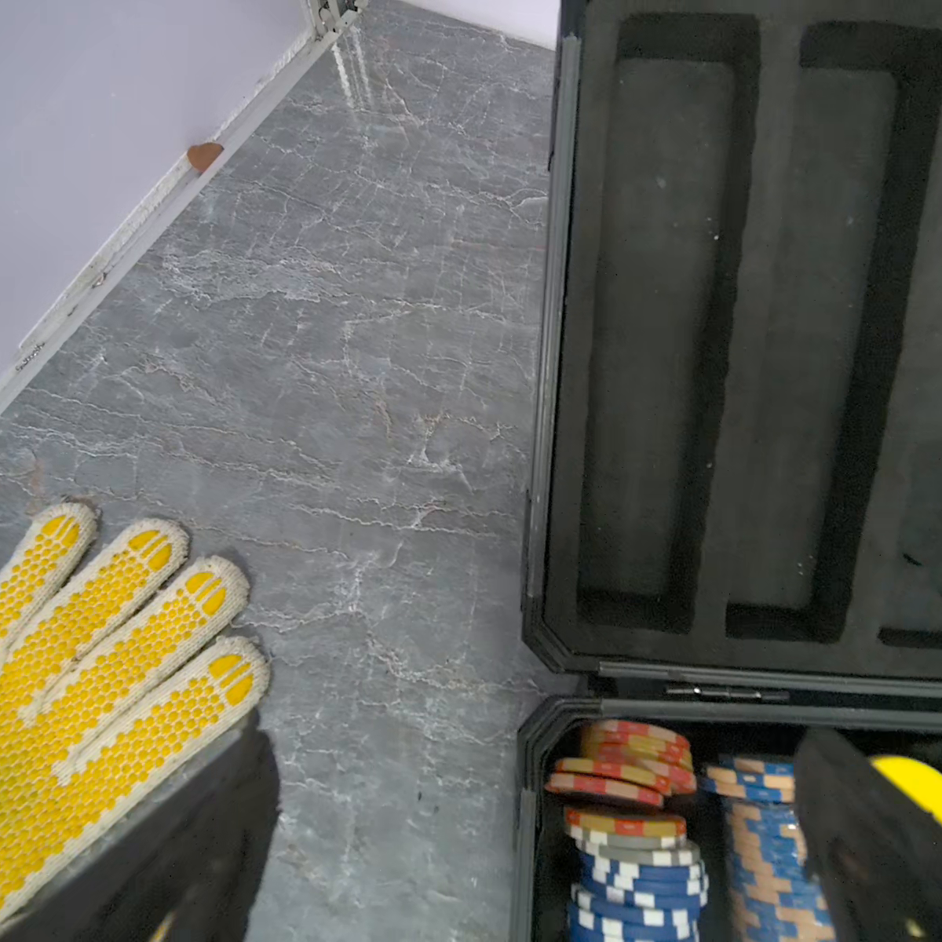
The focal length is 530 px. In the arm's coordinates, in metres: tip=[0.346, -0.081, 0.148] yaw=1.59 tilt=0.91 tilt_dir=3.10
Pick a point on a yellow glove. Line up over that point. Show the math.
Yellow glove: pixel (10, 691)
Spot straight below the gripper: (498, 745)
Gap right in the picture ≈ -0.198 m
Gap up in the picture ≈ 0.020 m
Picture right, in the arm's axes = (cos(yaw), sin(yaw)) = (cos(1.59), sin(1.59)) = (-0.019, 1.000)
Picture up, in the arm's axes = (-sin(yaw), cos(yaw)) = (-1.000, -0.019)
Move = gap right · picture right + gap up · picture up = -0.198 · (-0.019, 1.000) + 0.020 · (-1.000, -0.019) = (-0.016, -0.198) m
Goal = tip + move = (0.346, -0.081) + (-0.016, -0.198) = (0.330, -0.279) m
Length of the move = √((-0.016)² + (-0.198)²) = 0.199 m
Lined up before moving (within 0.02 m)? 0.199 ≥ 0.02, so no
